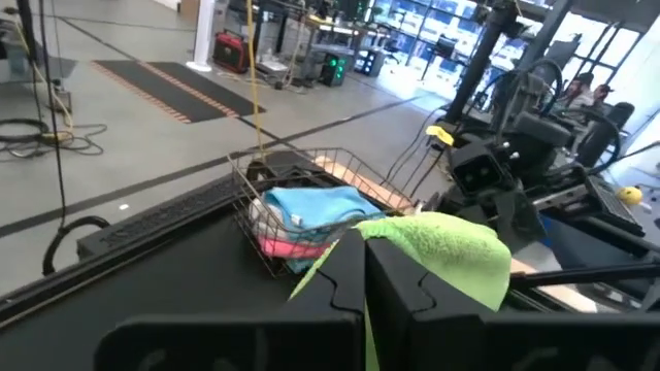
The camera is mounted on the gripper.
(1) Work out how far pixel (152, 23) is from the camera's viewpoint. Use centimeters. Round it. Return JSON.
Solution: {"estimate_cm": 488}
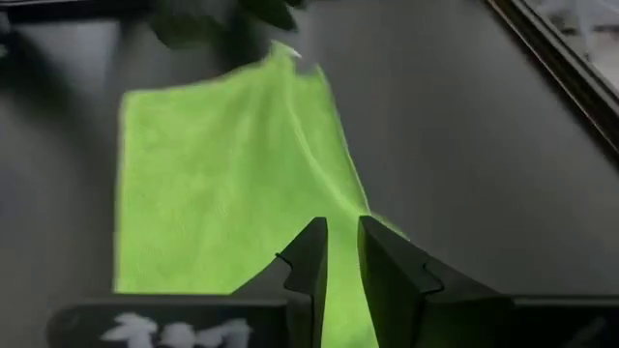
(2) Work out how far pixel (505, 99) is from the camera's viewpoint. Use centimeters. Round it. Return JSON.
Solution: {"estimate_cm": 32}
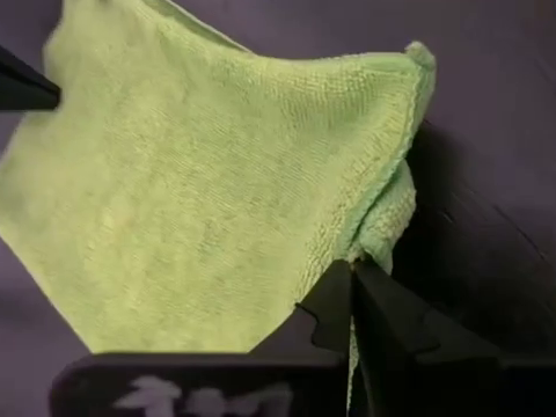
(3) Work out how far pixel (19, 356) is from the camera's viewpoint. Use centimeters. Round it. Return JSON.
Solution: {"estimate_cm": 28}
